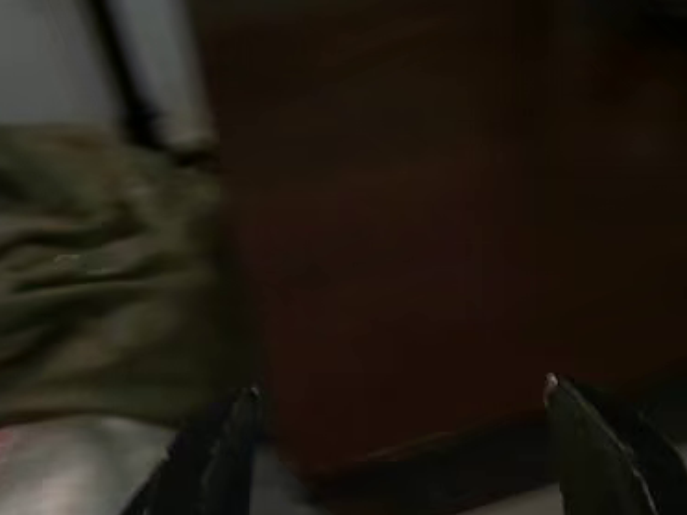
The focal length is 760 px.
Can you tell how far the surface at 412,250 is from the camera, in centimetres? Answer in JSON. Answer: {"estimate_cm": 33.7}
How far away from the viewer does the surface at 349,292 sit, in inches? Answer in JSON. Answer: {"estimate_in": 12.5}
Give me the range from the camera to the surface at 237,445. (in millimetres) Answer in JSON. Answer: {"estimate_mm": 94}
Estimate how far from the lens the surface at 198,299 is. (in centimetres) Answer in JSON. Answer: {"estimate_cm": 89.7}
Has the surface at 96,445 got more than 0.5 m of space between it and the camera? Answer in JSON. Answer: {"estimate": true}
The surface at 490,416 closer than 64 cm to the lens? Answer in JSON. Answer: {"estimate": true}
